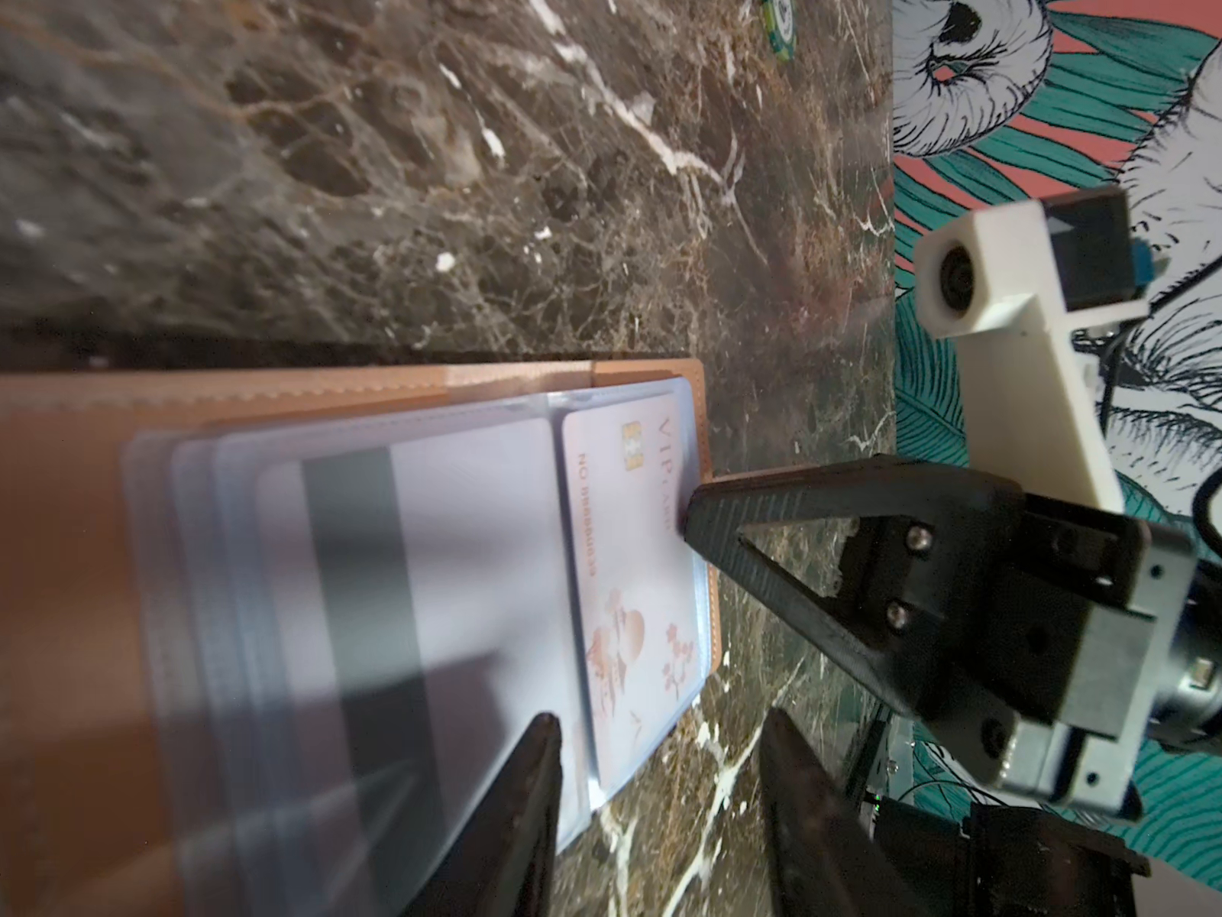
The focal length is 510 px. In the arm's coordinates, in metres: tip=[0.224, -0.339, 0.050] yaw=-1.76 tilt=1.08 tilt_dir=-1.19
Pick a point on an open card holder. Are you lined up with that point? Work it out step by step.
Open card holder: at (56, 556)
Spot straight below the gripper: (543, 704)
Error right in the picture ≈ -0.067 m
Error up in the picture ≈ 0.038 m
Picture right, in the arm's axes = (cos(yaw), sin(yaw)) = (cos(-1.76), sin(-1.76)) = (-0.188, -0.982)
Picture up, in the arm's axes = (-sin(yaw), cos(yaw)) = (0.982, -0.188)
Move = error right × picture right + error up × picture up = -0.067 × (-0.188, -0.982) + 0.038 × (0.982, -0.188) = (0.050, 0.059) m
Goal = tip + move = (0.224, -0.339) + (0.050, 0.059) = (0.274, -0.280) m
Length of the move = √(0.050² + 0.059²) = 0.077 m
Lined up (within 0.02 m)? 0.077 ≥ 0.02, so no
